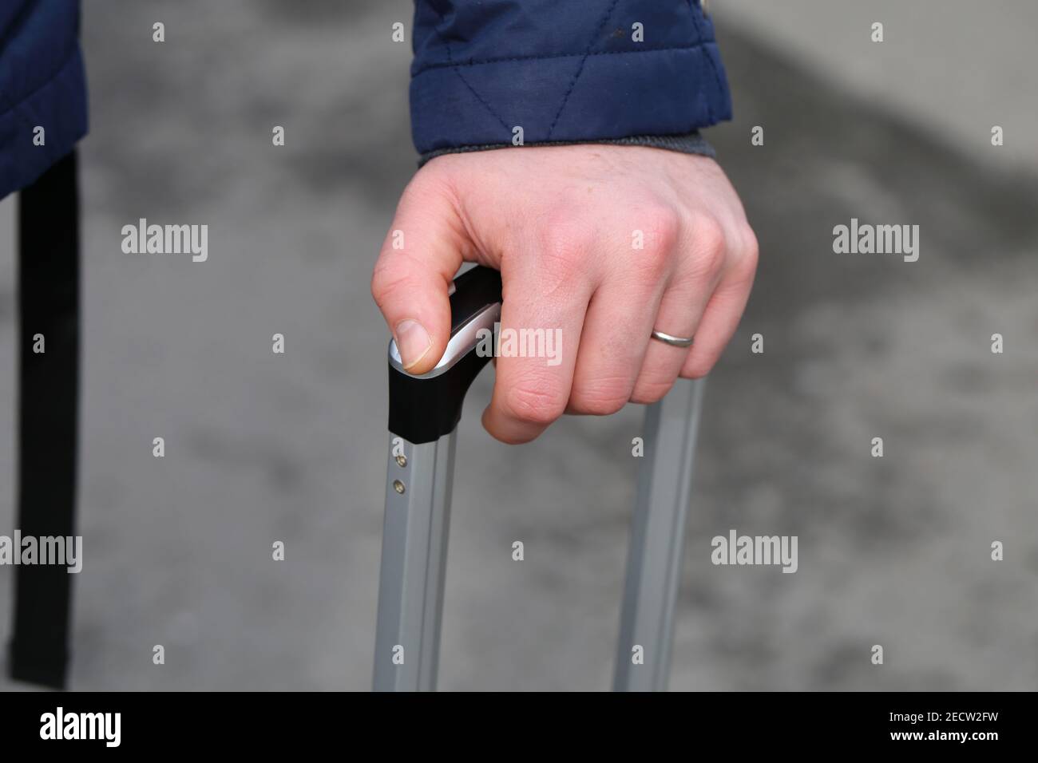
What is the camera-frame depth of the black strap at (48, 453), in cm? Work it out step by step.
Edge pixels: (52, 166), (41, 687)
Physical size across the view ≈ 18.3 cm
Size in pixels = √((52 - 41)² + (687 - 166)²) = 521 px
Focal length ≈ 3630 px
Depth = focal length × physical size / size in pixels = 3630 × 18.3 / 521 = 127.5 cm
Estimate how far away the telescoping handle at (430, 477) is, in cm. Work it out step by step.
Edge pixels: (454, 279), (382, 690)
Physical size across the view ≈ 11.5 cm
Size in pixels = √((454 - 382)² + (690 - 279)²) = 417 px
Depth = focal length × physical size / size in pixels = 3630 × 11.5 / 417 = 100.1 cm
